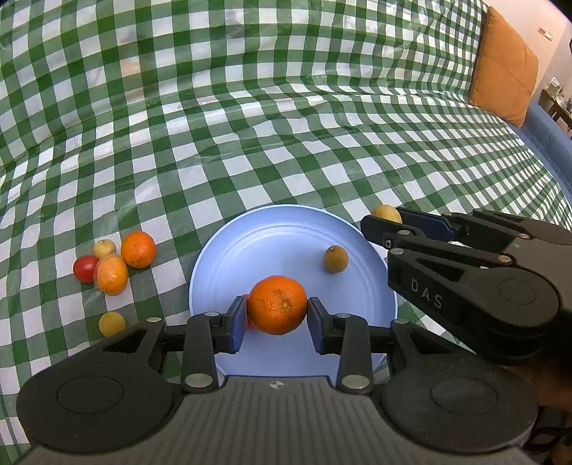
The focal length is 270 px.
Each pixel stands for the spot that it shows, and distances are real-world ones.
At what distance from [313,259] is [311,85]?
392 millimetres

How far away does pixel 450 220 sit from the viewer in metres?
0.152

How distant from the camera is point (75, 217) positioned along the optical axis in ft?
0.849

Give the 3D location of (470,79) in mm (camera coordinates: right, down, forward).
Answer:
(679, -565, 632)

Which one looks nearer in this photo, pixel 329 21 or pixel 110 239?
pixel 110 239

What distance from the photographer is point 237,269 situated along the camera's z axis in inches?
10.28

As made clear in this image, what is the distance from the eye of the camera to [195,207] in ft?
0.963

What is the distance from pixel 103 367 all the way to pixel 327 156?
14.34 inches

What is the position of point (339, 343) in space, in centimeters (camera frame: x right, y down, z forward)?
(2.3, 4.0, 9.4)

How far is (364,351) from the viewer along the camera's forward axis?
7.3cm

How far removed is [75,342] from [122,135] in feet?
0.999

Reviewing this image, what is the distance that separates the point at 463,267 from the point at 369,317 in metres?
0.172

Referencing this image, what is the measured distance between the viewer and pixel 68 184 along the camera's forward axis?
282 mm

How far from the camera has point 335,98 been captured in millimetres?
438

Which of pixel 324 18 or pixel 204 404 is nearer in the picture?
pixel 204 404

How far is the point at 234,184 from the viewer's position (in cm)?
31.7

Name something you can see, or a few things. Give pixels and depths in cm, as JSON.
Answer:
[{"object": "checked cloth", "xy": [286, 142], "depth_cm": 37.0}, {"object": "blue plate", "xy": [286, 235], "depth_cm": 28.7}, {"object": "orange", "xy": [277, 304], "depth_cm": 13.7}]

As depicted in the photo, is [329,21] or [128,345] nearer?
[128,345]
